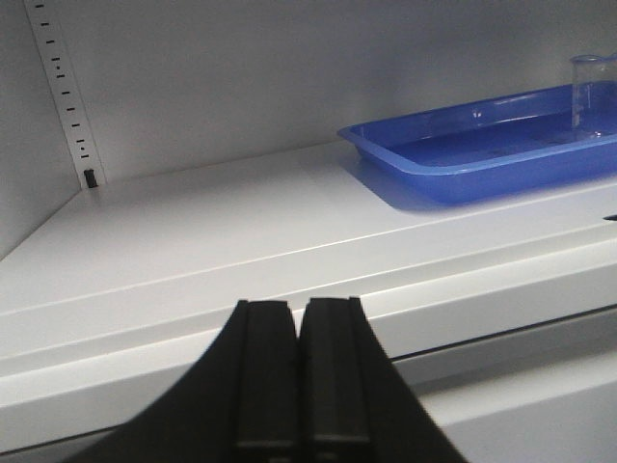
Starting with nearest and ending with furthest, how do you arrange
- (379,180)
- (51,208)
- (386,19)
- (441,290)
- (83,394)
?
(83,394)
(441,290)
(379,180)
(51,208)
(386,19)

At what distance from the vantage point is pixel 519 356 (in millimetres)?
250

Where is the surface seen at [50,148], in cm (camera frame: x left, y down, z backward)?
(28.0, -7.0, -54.2)

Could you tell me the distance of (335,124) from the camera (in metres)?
0.647

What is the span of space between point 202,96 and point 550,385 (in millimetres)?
499

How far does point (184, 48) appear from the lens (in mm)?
593

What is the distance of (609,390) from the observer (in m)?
0.262

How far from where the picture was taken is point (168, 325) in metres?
0.245

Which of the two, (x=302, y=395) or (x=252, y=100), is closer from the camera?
(x=302, y=395)

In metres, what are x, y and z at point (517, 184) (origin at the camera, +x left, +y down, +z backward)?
(-0.149, -0.017, -0.327)

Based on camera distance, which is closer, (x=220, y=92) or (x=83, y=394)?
(x=83, y=394)

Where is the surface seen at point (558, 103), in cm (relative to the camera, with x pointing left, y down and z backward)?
(-30.7, -12.5, -56.5)

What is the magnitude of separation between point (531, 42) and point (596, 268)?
1.722 ft

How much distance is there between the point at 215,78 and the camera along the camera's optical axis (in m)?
0.609

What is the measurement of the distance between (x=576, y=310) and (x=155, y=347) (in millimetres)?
215

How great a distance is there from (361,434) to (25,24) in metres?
0.618

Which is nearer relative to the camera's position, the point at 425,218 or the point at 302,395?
the point at 302,395

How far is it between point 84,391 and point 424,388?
6.59 inches

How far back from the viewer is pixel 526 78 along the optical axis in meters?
0.676

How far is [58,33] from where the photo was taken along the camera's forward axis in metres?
0.564

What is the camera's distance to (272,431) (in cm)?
7.2

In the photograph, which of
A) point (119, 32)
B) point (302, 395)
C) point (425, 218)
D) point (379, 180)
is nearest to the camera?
point (302, 395)

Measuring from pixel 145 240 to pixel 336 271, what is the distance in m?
0.183
